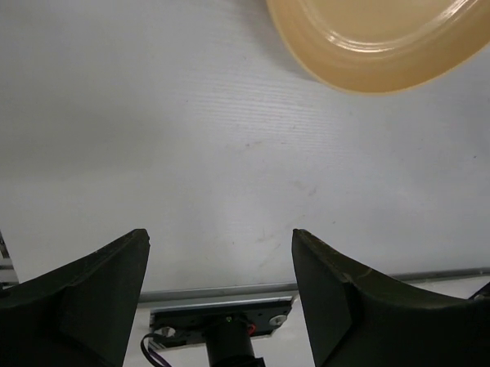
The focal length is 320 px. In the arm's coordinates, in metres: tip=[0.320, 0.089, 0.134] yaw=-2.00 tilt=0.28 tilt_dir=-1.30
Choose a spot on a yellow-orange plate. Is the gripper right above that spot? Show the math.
Yellow-orange plate: pixel (374, 46)
Spot straight below the gripper: (188, 120)
Gap right in the picture ≈ 0.132 m
Gap up in the picture ≈ 0.046 m
Picture right, in the arm's axes = (cos(yaw), sin(yaw)) = (cos(-2.00), sin(-2.00)) = (-0.416, -0.909)
Picture up, in the arm's axes = (-sin(yaw), cos(yaw)) = (0.909, -0.416)
Move = gap right · picture right + gap up · picture up = 0.132 · (-0.416, -0.909) + 0.046 · (0.909, -0.416) = (-0.013, -0.139) m
Goal = tip + move = (0.320, 0.089) + (-0.013, -0.139) = (0.307, -0.050) m
Length of the move = √((-0.013)² + (-0.139)²) = 0.140 m
Lined up (within 0.02 m)? 0.140 ≥ 0.02, so no
